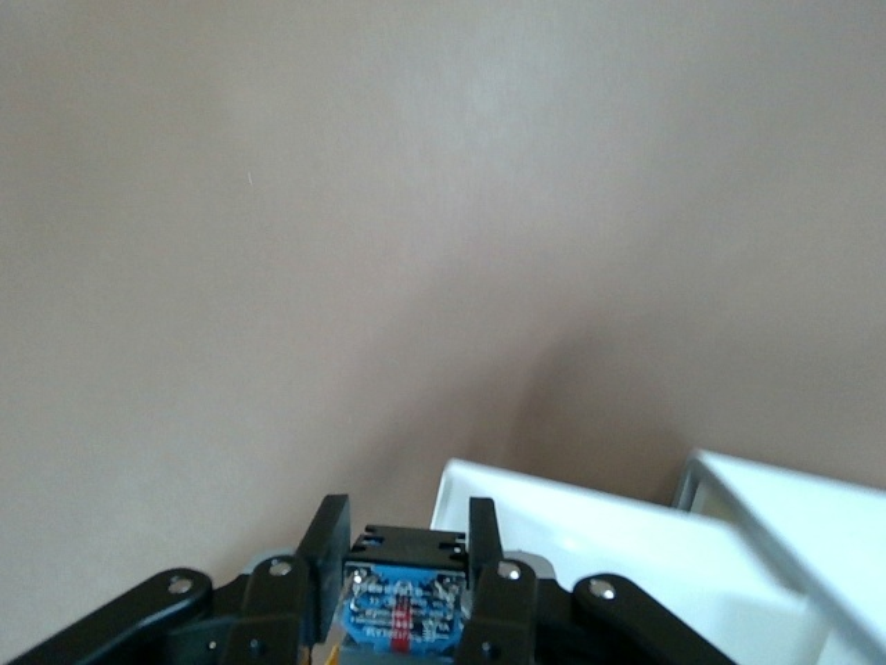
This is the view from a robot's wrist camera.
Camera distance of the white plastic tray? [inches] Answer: Around 9.1 inches.
